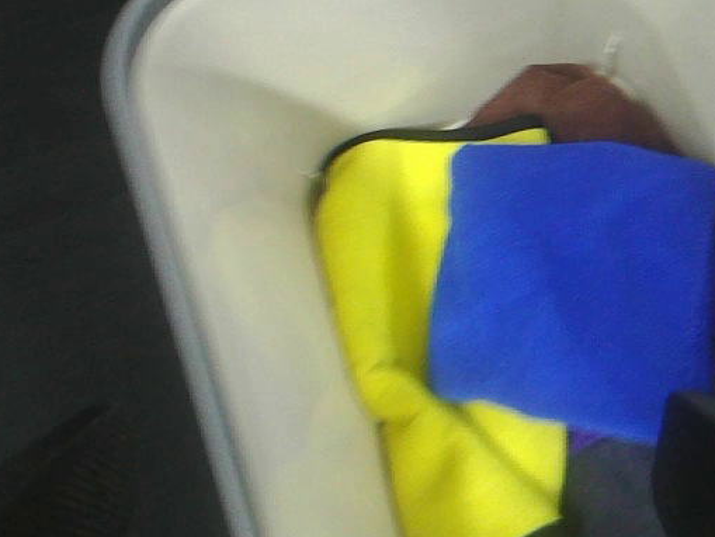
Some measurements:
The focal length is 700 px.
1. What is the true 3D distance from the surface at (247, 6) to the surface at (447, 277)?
~19.4 centimeters
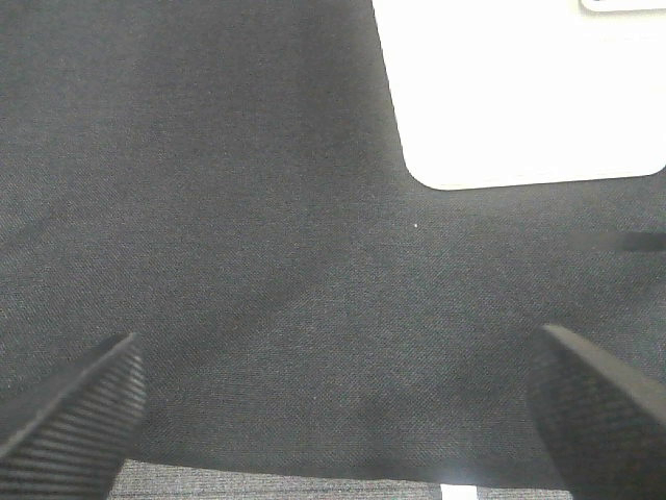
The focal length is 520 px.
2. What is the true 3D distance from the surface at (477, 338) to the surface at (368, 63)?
~27.5 centimeters
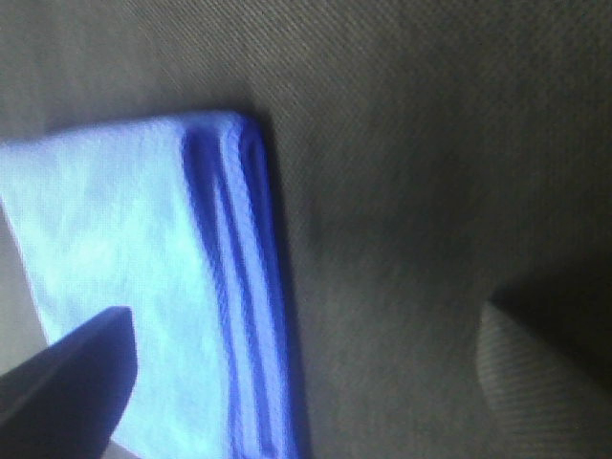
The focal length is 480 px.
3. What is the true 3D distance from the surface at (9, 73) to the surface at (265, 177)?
~14.6 centimeters
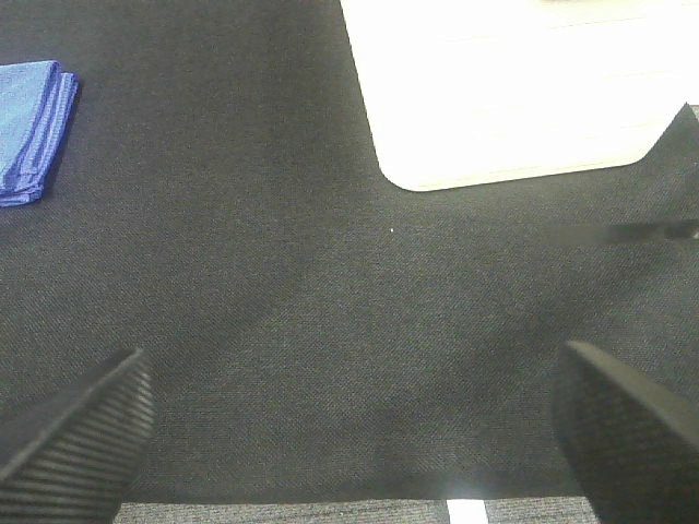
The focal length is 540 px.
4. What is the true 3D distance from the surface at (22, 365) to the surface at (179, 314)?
~9.5 centimeters
